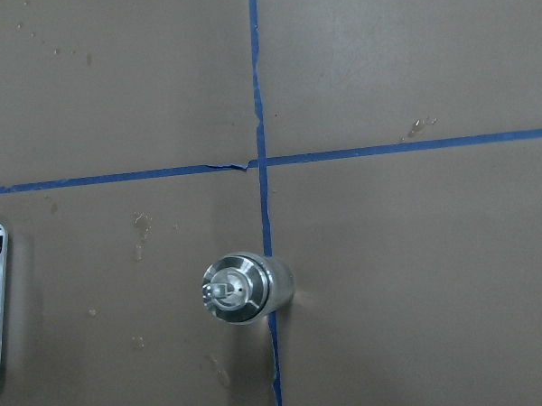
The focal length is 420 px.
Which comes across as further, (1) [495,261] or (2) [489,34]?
(2) [489,34]

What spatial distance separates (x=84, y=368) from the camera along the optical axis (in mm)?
502

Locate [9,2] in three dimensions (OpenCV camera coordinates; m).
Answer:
(-0.370, -0.285, 0.592)

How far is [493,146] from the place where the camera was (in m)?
0.468

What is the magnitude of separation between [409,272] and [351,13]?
0.321 m

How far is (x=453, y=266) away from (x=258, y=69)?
0.327m

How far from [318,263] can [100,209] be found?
28.0cm

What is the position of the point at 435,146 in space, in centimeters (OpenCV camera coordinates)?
(18.9, -6.5, 47.8)

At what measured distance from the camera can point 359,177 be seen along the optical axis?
1.594ft

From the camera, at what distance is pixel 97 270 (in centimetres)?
51.7

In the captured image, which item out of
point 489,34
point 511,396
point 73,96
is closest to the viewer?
point 511,396

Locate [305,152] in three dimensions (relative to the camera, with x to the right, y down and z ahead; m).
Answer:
(0.042, -0.061, 0.499)

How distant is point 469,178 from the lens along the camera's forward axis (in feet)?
1.534

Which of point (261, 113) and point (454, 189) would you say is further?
point (261, 113)

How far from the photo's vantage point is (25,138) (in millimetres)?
558

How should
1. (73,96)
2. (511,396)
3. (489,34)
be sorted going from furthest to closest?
(73,96)
(489,34)
(511,396)

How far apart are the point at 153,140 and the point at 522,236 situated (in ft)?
1.463

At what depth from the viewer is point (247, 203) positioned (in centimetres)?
50.1

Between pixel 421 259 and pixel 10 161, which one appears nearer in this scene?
pixel 421 259

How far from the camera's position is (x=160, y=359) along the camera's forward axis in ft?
1.610

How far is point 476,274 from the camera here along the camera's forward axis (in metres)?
0.453

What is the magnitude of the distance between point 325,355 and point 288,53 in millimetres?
362

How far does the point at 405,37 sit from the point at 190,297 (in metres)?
0.404
